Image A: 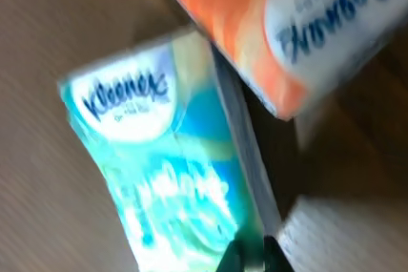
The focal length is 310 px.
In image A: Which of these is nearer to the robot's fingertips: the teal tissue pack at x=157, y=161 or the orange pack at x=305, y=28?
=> teal tissue pack
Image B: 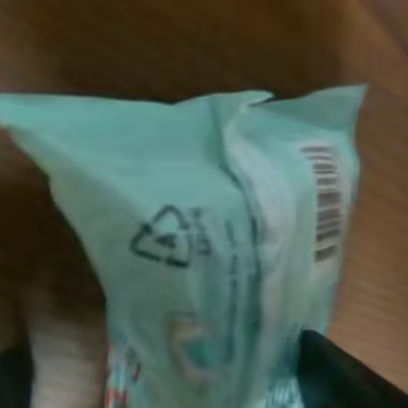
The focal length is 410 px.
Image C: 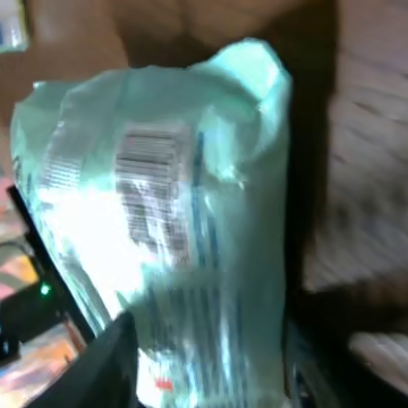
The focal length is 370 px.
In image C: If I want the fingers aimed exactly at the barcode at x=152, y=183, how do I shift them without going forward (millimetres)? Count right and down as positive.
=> -10, -45
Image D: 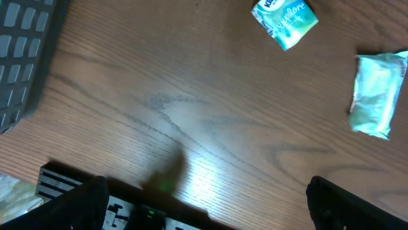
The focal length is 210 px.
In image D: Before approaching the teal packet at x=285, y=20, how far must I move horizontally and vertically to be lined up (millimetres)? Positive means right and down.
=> 106, -65
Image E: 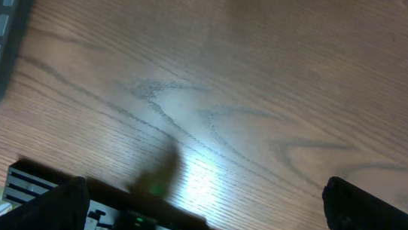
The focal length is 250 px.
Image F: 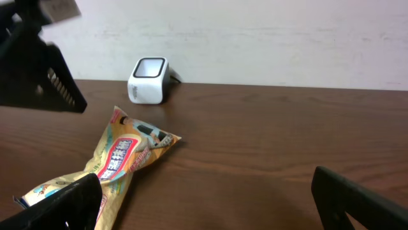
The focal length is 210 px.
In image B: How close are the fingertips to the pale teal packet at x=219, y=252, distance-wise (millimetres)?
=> 40
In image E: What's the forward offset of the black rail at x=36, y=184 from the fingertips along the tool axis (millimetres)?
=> 196
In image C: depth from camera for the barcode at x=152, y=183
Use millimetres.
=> 71
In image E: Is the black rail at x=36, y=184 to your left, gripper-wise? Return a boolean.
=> True
